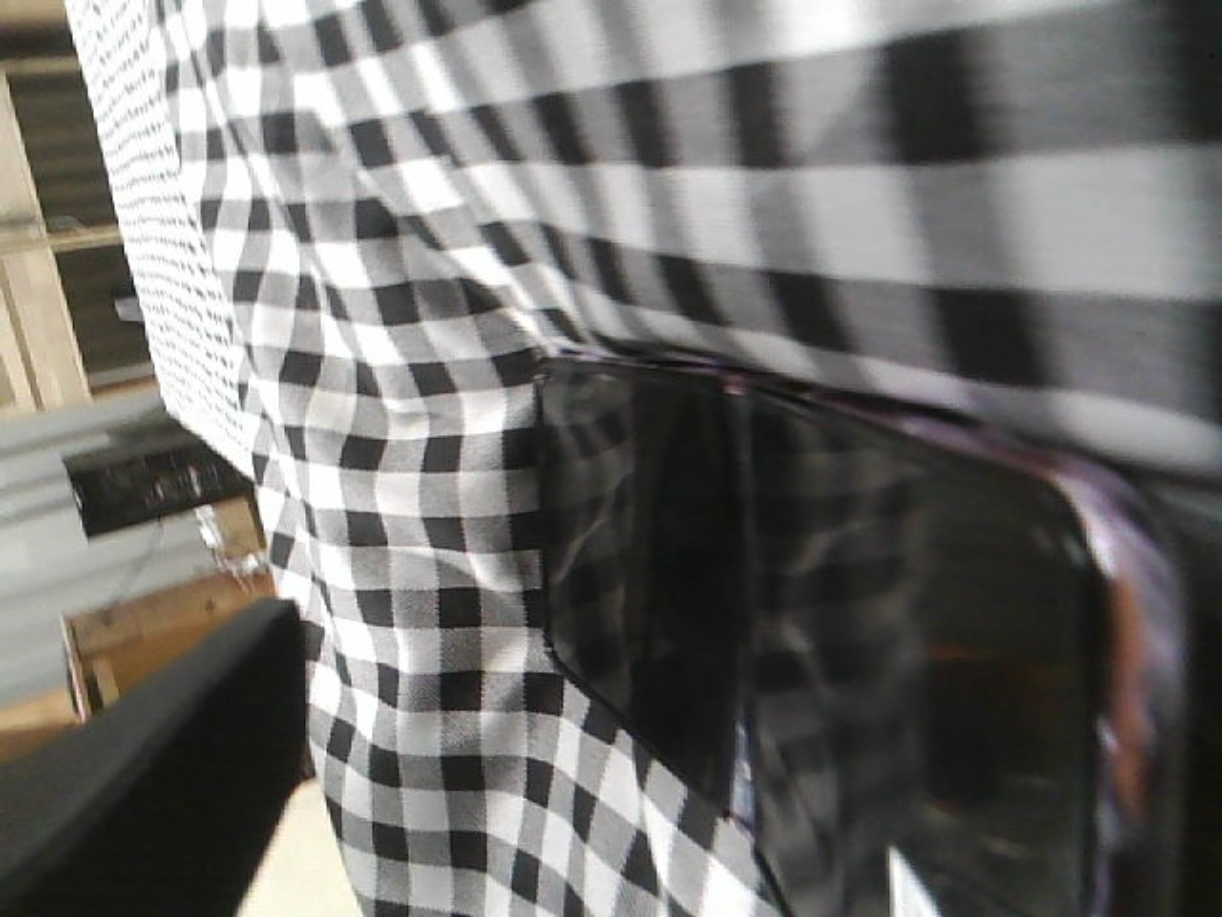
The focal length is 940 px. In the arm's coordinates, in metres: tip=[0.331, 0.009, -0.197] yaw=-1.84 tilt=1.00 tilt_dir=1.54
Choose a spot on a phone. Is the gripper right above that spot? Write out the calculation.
Phone: at (888, 625)
Going straight down, the gripper lands at: (774, 588)
Gap right in the picture ~ 0.021 m
Gap up in the picture ~ 0.013 m (as if seen from straight overhead; perspective puts the point's pixel below the landing spot)
Picture right, in the arm's axes = (cos(yaw), sin(yaw)) = (cos(-1.84), sin(-1.84)) = (-0.266, -0.964)
Picture up, in the arm's axes = (-sin(yaw), cos(yaw)) = (0.964, -0.266)
Move = gap right * picture right + gap up * picture up = 0.021 * (-0.266, -0.964) + 0.013 * (0.964, -0.266) = (0.007, -0.024) m
Goal = tip + move = (0.331, 0.009) + (0.007, -0.024) = (0.338, -0.015) m
Distance to move = sqrt(0.007**2 + (-0.024)**2) = 0.025 m
Lined up (within 0.02 m)? 0.025 >= 0.02, so no
